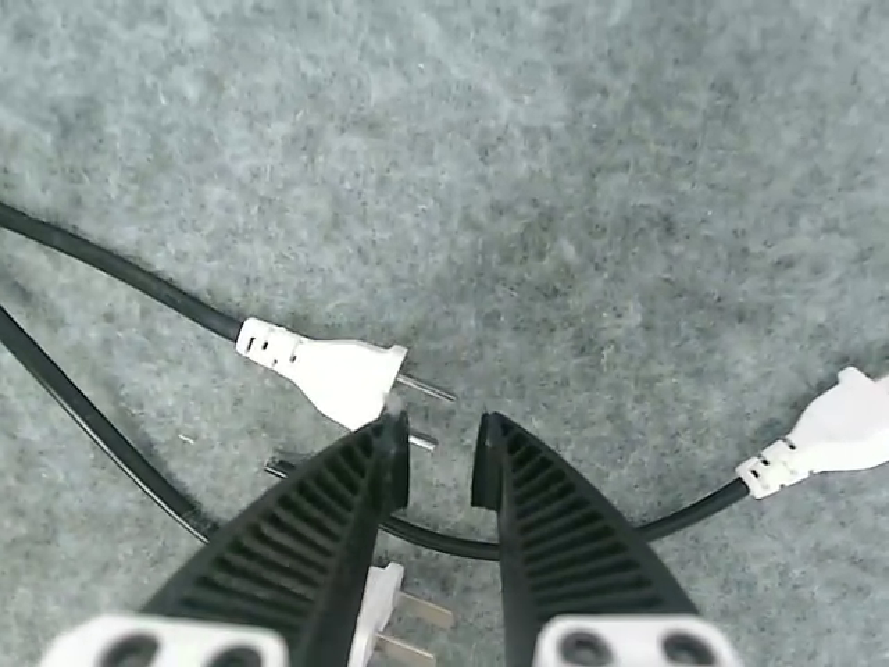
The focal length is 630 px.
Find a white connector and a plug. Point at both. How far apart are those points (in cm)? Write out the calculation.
White connector: at (841, 434), depth ≈ 15.1 cm
Plug: at (347, 378), depth ≈ 14.8 cm
Offset across the image ≈ 11.8 cm
Depth offset = 15.1 - 14.8 = 0.3 cm
Straight-line distance = sqrt(offset across the image^2 + depth offset^2) = sqrt(11.8^2 + 0.3^2) = 11.8 cm
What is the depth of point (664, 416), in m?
0.163
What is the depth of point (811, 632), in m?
0.169
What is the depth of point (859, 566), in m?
0.168
